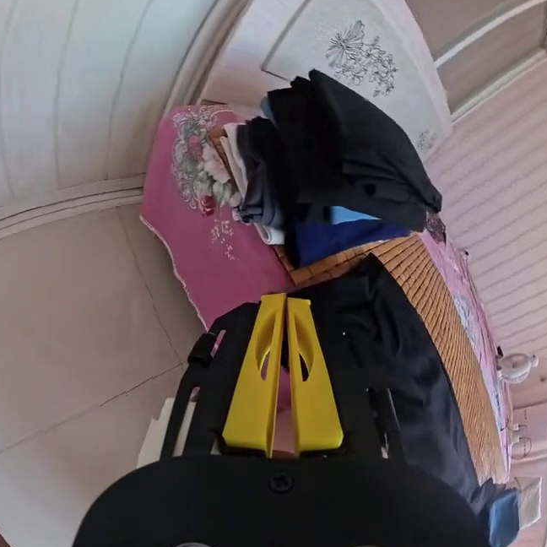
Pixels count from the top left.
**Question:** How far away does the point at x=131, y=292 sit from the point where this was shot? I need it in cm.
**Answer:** 79.2 cm.

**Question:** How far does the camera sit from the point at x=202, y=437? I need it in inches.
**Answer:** That's 2.2 in.

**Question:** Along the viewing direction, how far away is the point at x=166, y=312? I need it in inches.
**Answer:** Roughly 32.7 in.

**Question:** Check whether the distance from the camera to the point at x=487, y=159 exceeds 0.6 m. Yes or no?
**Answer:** yes

